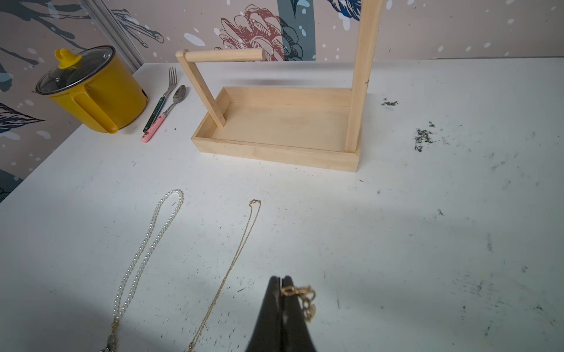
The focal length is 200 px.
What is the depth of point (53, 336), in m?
0.270
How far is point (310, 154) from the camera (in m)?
0.312
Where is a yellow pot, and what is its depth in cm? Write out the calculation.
Pixel: (92, 86)
Edge pixels: (75, 116), (116, 55)
Size in the image = sqrt((116 - 75)**2 + (116 - 55)**2) = 73 px
True size ~ 15.7 cm
Distance from the camera = focal length * true size / size in the image = 200 * 15.7 / 73 = 43.0 cm
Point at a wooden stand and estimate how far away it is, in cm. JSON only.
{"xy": [308, 132], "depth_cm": 37.7}
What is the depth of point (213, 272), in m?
0.276
